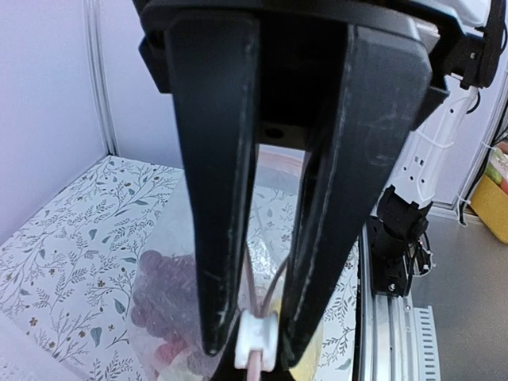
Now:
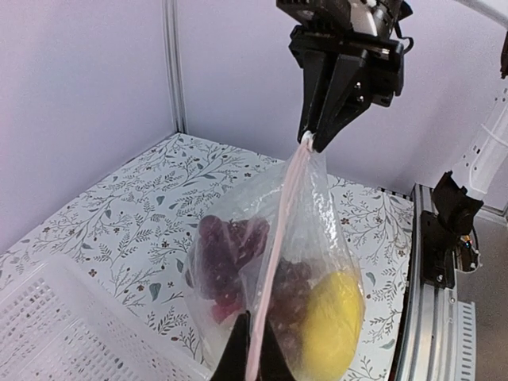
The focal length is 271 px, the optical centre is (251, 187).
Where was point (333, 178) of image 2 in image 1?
[271, 191]
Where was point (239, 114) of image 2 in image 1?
[168, 131]
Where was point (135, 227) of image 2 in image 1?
[69, 267]
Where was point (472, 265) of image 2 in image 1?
[425, 267]
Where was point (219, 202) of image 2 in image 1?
[153, 230]
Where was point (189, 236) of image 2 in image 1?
[124, 273]
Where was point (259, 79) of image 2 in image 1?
hidden
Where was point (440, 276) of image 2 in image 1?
[393, 285]
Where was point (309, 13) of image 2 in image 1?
moved
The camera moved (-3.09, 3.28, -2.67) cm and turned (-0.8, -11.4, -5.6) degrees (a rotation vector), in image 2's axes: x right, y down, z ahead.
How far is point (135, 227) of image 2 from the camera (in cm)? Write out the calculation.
Match in image 1: (69, 267)
Lens distortion: too large to triangulate
Estimated depth ≈ 49.0 cm
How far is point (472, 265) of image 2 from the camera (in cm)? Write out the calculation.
Match in image 1: (425, 267)
Lens distortion: too large to triangulate
Estimated depth ≈ 39.1 cm
